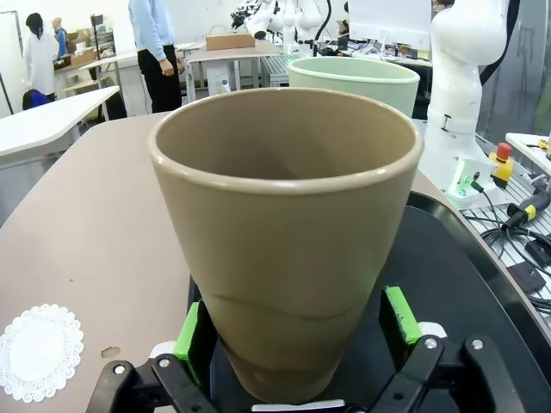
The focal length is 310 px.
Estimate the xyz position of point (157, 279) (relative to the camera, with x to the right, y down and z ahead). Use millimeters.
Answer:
(-99, 60, 251)

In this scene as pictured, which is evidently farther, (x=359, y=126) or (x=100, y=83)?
(x=100, y=83)

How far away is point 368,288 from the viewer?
0.10 m

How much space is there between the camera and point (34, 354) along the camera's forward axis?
0.18m

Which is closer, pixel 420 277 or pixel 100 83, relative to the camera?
pixel 420 277

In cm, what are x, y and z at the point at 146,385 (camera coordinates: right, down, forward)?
(-4.0, 5.6, 8.2)

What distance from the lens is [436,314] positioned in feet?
0.69

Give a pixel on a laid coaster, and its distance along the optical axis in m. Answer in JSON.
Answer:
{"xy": [39, 351], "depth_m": 0.179}

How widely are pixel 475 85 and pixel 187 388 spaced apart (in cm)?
65.3

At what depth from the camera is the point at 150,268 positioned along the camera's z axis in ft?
0.86

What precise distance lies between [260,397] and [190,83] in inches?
148.07

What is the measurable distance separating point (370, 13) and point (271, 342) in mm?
2210

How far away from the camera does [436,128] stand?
0.56 meters

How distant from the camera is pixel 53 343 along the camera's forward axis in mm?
187

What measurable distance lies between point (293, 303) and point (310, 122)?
0.259ft

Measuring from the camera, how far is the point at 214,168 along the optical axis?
0.405ft

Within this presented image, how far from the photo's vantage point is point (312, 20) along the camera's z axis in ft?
5.43

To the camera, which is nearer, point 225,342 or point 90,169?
point 225,342
